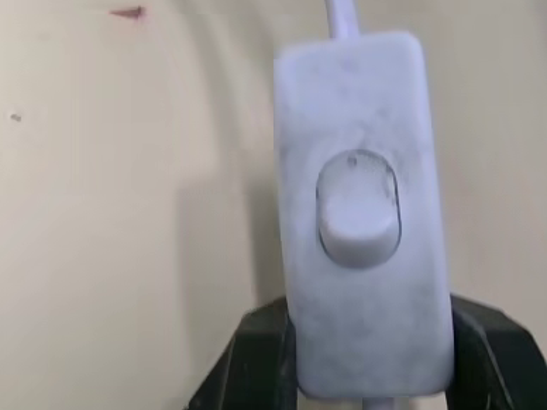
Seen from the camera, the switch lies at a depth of 80 mm.
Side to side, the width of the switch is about 12 mm.
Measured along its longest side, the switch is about 17 mm.
